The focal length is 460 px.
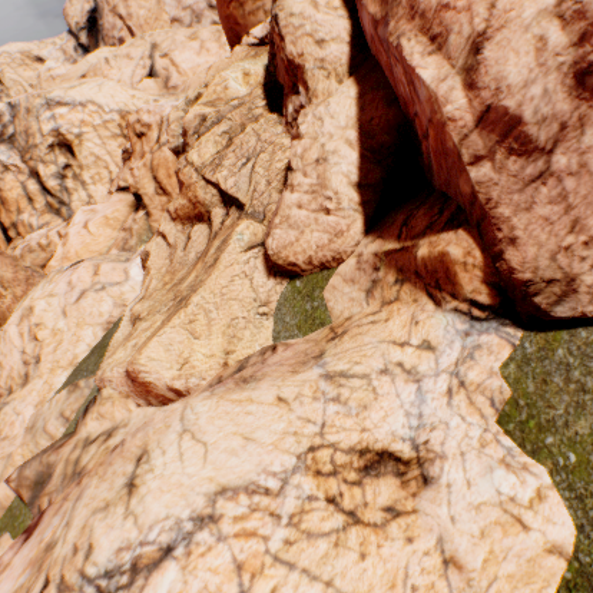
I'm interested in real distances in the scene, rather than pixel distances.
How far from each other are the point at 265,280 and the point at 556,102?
4.28 m

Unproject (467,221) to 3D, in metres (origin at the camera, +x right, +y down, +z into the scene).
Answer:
(1.66, -0.73, 4.30)

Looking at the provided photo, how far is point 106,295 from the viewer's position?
12.0m

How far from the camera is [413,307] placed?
4.88 metres

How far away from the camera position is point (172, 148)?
9321 millimetres

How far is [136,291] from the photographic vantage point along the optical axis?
12.0 meters

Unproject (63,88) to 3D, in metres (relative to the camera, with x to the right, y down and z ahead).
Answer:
(-20.64, -18.71, 43.26)

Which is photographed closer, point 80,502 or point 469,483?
point 469,483

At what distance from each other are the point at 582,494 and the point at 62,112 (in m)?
47.5

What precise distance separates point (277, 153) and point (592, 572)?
6.41 meters

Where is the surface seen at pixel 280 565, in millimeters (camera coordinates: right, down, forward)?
(-105, 1927, 3299)

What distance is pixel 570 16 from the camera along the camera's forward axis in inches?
129

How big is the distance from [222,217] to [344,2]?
147 inches

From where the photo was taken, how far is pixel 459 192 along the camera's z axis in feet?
14.3

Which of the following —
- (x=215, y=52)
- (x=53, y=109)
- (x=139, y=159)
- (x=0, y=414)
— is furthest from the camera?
(x=215, y=52)

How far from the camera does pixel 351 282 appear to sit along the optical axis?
5726mm

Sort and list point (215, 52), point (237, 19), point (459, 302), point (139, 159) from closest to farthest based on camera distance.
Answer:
point (459, 302) → point (237, 19) → point (139, 159) → point (215, 52)

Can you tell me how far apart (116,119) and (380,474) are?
146 ft

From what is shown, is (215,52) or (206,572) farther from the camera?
(215,52)

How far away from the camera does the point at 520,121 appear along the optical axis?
363 cm

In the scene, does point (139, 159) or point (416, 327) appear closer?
point (416, 327)

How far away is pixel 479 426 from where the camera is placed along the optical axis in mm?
4003

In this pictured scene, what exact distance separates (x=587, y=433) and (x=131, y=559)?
11.8ft
